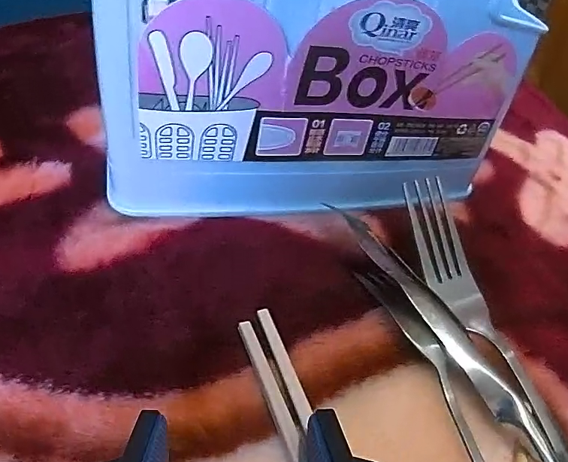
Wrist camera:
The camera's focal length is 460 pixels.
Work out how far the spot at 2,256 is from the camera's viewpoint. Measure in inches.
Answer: In this image, the depth of the spot at 2,256 is roughly 6.2 inches.
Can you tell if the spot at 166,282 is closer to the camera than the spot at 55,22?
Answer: yes
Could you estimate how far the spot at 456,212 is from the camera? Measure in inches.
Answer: From the viewpoint of this photo, the spot at 456,212 is 8.8 inches away.
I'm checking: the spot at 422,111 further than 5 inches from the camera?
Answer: yes
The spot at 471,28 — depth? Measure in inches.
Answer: The depth of the spot at 471,28 is 6.4 inches.
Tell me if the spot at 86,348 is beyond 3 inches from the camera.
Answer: yes
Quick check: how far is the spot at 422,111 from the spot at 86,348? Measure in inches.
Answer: The actual distance between the spot at 422,111 and the spot at 86,348 is close to 6.3 inches.
